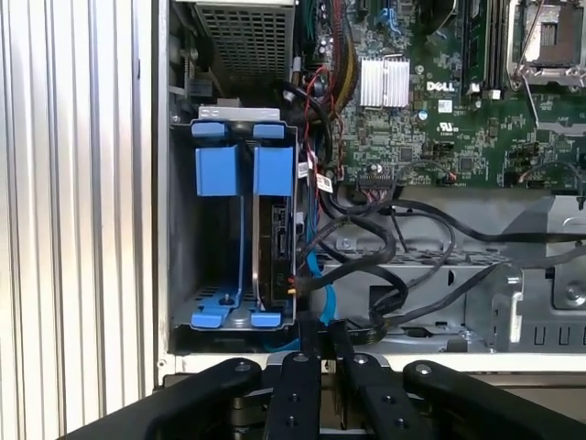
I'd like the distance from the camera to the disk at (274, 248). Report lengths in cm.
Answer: 20.8 cm
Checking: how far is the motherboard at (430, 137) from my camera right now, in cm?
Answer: 34.2 cm
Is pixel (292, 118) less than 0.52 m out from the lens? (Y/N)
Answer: Y
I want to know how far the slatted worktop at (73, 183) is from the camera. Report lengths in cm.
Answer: 34.5 cm
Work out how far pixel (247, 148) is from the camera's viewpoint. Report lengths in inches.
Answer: 8.4 in
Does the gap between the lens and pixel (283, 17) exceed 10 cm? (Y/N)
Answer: Y
